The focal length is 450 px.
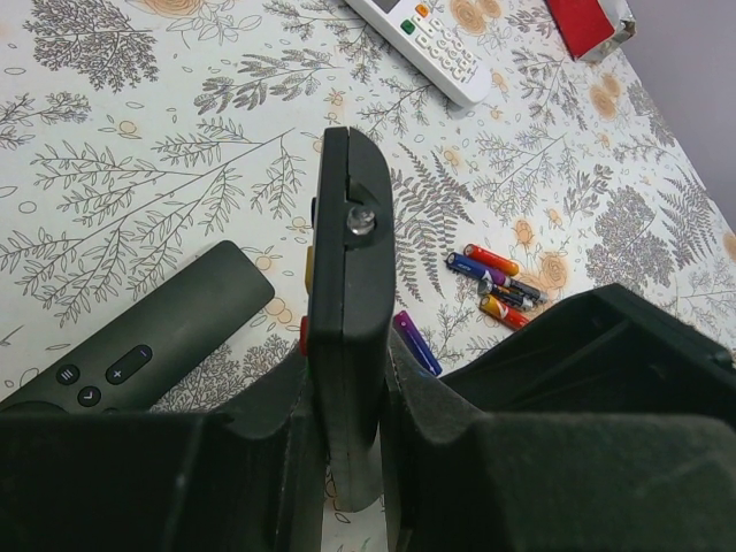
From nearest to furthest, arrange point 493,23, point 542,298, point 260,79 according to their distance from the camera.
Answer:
point 260,79 → point 542,298 → point 493,23

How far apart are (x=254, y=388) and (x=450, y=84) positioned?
30.4cm

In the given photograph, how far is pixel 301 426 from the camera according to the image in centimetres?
6.9

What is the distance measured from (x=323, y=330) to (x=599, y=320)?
0.401ft

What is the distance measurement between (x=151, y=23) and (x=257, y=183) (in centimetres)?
10.8

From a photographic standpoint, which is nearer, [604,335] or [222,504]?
[222,504]

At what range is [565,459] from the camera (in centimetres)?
3.2

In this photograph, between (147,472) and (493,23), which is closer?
(147,472)

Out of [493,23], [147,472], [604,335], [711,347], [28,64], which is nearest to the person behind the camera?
[147,472]

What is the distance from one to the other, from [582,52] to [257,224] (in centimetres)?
41.1

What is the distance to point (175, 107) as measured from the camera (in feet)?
0.795

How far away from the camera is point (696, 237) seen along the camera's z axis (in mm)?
481

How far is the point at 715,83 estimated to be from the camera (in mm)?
521

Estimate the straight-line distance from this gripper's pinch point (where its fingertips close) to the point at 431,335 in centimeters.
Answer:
13.8

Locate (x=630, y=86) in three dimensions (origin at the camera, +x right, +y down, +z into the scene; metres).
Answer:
(0.313, -0.223, 0.513)

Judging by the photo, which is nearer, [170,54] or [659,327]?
[659,327]

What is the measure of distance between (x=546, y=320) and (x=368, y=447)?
8.4 centimetres

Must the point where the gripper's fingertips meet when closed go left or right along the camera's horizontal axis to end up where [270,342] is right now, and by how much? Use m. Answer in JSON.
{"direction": "left", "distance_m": 0.043}

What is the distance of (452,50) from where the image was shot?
13.23 inches

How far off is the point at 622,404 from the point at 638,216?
378mm

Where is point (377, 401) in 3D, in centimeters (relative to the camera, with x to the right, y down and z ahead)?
(0.4, 2.5, 9.1)

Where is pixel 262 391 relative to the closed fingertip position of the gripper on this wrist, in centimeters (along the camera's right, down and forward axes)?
(-1.8, 0.4, -6.1)

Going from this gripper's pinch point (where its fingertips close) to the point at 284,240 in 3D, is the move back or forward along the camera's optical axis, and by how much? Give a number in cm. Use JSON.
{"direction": "forward", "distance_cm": 10.0}

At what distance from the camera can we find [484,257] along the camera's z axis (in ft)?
1.007

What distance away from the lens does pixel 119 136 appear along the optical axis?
0.223 m

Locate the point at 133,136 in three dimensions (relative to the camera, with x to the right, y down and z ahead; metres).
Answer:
(-0.114, -0.073, 0.227)

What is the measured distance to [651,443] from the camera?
32 mm
